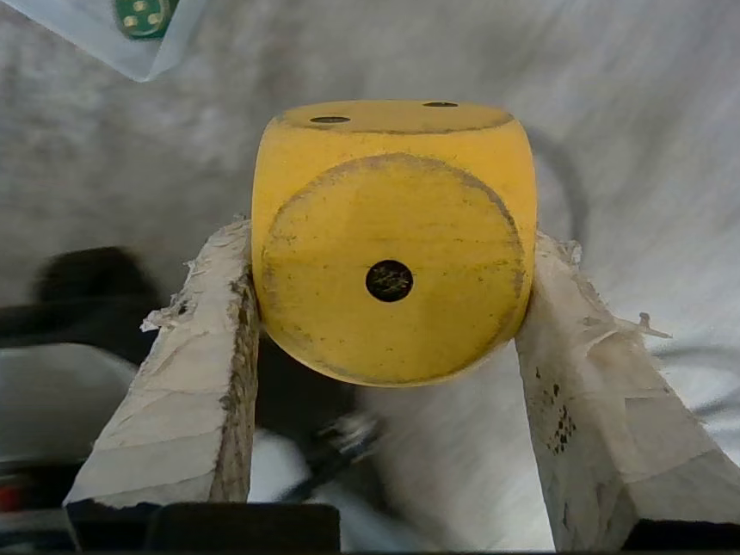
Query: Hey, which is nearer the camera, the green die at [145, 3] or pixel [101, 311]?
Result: Pixel [101, 311] is the nearer one.
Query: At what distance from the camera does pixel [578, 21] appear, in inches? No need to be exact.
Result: It's 19 inches away.
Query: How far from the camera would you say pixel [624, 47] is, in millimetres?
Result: Somewhere near 495 millimetres.
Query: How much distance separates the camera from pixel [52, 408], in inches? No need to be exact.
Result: It's roughly 14 inches from the lens.
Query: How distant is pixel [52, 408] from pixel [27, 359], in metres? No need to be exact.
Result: Around 0.04 metres, point to point.
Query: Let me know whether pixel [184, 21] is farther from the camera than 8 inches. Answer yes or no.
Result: Yes.
